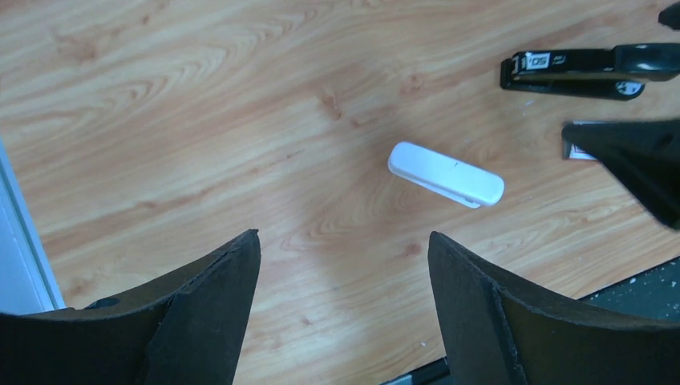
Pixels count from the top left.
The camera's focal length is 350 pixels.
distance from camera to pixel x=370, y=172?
35.9 cm.
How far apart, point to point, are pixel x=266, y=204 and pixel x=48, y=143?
23.0 cm.
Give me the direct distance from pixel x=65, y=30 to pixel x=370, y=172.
34.5 cm.
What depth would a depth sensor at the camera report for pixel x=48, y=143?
34.8 cm.
